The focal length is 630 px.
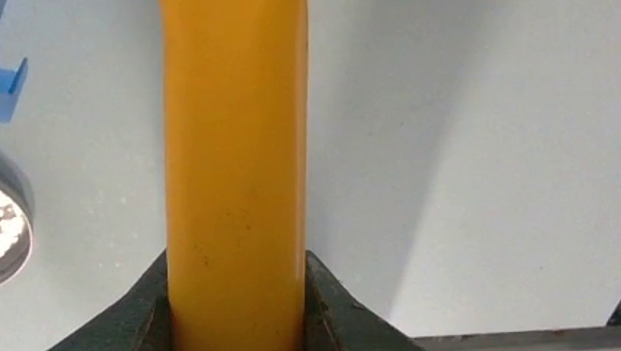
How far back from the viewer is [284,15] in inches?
3.66

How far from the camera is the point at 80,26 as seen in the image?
253mm

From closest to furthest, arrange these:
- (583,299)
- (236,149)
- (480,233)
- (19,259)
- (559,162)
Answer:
(236,149)
(19,259)
(559,162)
(480,233)
(583,299)

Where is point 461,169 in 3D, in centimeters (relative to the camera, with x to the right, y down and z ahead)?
(7.8, -0.3, 34.1)

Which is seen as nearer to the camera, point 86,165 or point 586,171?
point 86,165

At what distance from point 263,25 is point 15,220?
0.259 meters

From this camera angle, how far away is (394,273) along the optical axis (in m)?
0.384

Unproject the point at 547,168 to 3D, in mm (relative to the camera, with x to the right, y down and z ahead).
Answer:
(125, -4, 352)

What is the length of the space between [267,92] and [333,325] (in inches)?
1.42

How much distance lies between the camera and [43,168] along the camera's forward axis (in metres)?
0.291

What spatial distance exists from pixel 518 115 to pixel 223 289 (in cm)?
26.0

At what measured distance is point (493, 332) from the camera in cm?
44.2

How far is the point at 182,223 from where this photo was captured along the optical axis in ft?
0.320

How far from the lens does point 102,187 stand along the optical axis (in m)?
0.304

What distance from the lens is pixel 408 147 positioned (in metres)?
0.325

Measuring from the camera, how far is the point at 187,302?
9.9 centimetres

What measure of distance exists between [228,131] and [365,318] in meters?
0.036

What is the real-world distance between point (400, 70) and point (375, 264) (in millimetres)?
128

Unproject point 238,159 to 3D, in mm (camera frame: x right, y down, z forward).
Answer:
(-11, -2, 95)

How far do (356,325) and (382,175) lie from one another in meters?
0.241

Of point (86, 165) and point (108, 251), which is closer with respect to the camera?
point (86, 165)

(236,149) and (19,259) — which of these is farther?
(19,259)

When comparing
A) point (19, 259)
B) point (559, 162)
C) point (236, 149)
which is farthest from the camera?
point (559, 162)
